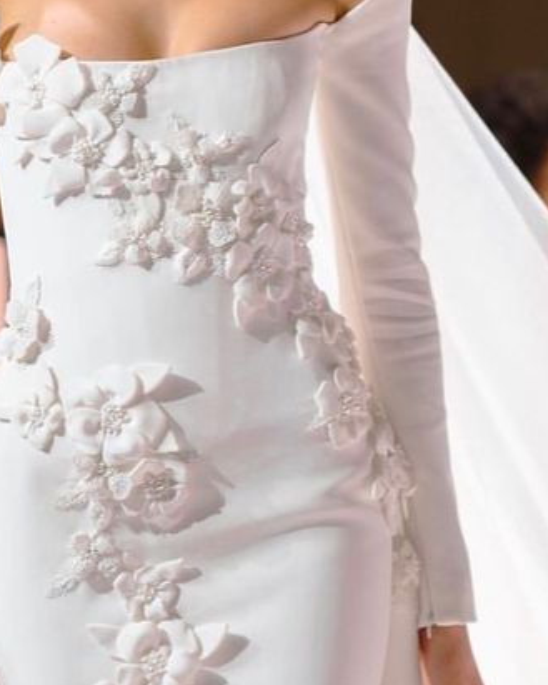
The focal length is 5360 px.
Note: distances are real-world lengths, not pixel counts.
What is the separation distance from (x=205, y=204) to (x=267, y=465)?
0.23 m

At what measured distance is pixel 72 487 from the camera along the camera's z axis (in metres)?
4.51

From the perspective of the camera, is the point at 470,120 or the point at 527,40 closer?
the point at 470,120

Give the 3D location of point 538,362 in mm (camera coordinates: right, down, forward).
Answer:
(272, 21, 5514)

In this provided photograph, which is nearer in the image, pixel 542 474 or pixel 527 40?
pixel 542 474

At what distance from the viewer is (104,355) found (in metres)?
4.53

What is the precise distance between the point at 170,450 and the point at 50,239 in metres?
0.24

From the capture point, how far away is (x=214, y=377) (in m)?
4.52

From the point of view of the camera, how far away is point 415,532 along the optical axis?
4708 mm

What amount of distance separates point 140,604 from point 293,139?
0.44 metres

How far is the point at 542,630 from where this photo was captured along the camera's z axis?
5.48 meters

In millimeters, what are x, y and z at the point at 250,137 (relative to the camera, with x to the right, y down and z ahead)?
(-20, -174, 4560)

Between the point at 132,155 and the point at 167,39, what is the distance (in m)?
0.13

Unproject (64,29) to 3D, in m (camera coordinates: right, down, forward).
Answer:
(-0.18, -0.27, 4.58)

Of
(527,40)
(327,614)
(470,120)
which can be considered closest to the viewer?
(327,614)

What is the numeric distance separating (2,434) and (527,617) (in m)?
1.03

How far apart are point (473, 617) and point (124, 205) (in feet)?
1.68

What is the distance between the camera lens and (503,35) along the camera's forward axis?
1240 centimetres

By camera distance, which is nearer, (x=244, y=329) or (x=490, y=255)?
(x=244, y=329)

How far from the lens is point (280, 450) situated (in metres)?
4.53

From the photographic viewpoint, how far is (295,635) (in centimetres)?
445

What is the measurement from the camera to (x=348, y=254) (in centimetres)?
481

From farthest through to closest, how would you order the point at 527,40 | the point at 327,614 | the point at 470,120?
the point at 527,40 → the point at 470,120 → the point at 327,614
